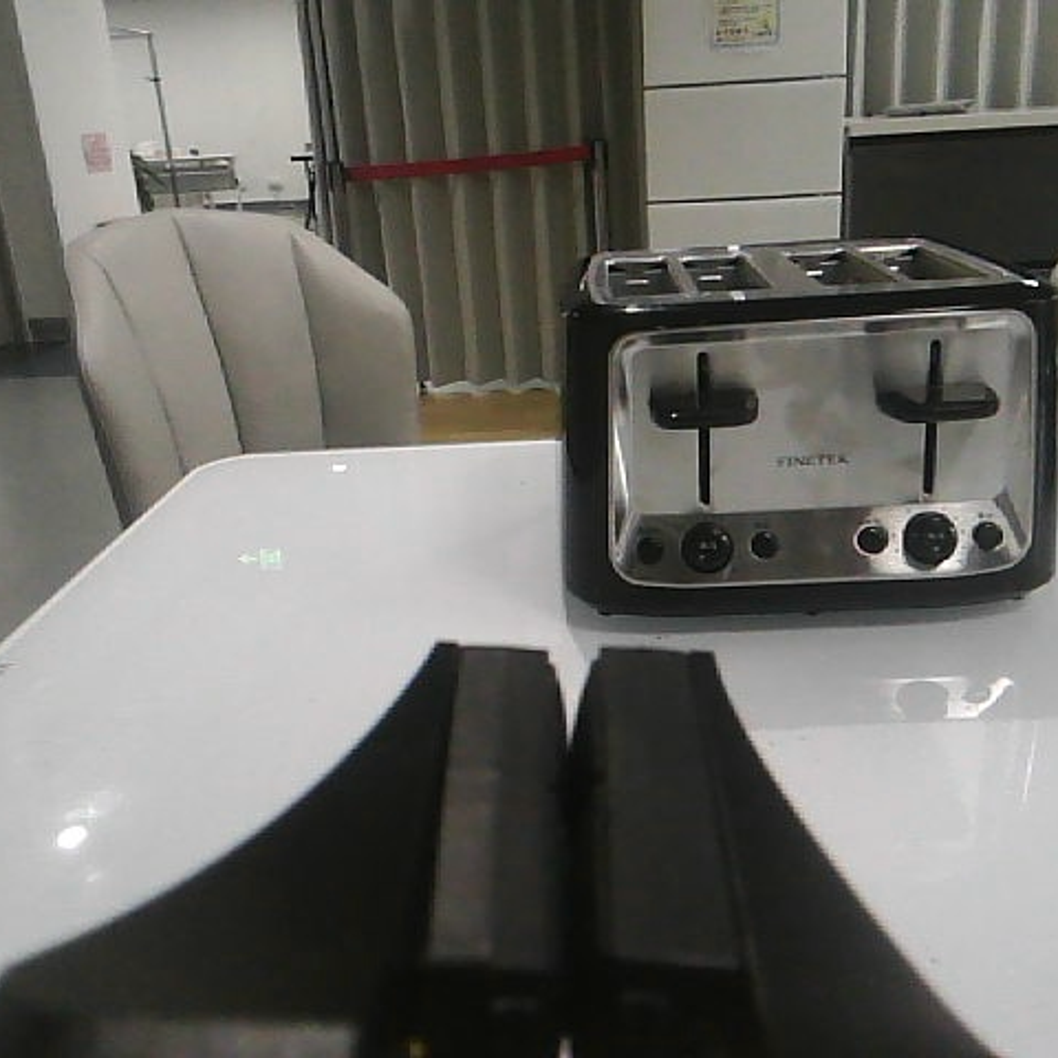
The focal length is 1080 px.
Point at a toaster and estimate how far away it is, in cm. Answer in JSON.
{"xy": [810, 428], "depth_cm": 54.7}
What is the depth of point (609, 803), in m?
0.085
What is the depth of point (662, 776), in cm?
9.0
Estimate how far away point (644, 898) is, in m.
0.075
